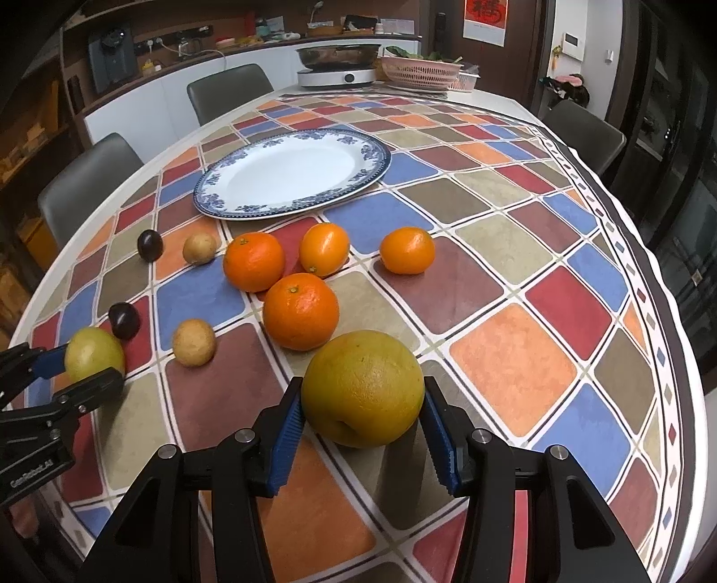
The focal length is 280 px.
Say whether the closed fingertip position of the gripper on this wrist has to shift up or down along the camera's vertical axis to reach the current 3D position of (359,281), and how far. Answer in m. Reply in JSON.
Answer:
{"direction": "up", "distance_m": 0.054}

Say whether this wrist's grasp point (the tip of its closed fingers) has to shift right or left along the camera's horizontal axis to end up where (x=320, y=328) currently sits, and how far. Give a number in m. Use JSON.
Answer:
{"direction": "left", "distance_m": 0.022}

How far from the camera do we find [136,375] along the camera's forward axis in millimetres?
136

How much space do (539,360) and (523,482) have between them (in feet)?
0.335

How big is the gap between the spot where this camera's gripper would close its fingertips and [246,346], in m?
0.073

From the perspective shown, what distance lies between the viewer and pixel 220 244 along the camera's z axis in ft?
0.670

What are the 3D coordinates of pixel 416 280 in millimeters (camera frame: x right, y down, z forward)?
(35, -19, 177)

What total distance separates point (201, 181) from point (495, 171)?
1.152ft

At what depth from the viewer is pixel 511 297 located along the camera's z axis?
16.9cm

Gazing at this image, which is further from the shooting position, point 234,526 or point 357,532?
point 357,532

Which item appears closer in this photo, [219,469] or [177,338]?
[219,469]

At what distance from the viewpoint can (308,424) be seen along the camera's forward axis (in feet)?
0.407

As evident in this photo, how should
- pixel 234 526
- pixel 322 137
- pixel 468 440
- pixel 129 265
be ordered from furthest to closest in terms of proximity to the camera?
pixel 322 137 → pixel 129 265 → pixel 468 440 → pixel 234 526

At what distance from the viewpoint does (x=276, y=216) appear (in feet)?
0.653

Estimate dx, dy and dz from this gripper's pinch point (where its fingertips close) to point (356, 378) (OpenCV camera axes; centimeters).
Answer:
(-0.3, -1.3, -3.8)

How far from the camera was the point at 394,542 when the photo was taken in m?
0.090

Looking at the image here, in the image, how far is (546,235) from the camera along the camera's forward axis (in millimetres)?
212

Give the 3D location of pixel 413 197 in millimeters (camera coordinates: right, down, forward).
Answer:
(46, -101, 235)

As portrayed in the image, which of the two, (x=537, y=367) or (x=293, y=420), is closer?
(x=293, y=420)

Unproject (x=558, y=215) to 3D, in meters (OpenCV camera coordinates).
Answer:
(0.216, -0.104, 0.236)

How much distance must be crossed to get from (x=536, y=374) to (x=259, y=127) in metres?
0.546

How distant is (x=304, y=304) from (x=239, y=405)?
0.065m

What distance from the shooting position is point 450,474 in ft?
0.213

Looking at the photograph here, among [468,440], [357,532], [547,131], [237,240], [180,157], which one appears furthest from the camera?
[547,131]

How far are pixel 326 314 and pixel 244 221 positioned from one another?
5.76 inches

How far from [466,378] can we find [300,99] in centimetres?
73.3

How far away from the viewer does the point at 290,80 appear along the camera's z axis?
1.400 meters
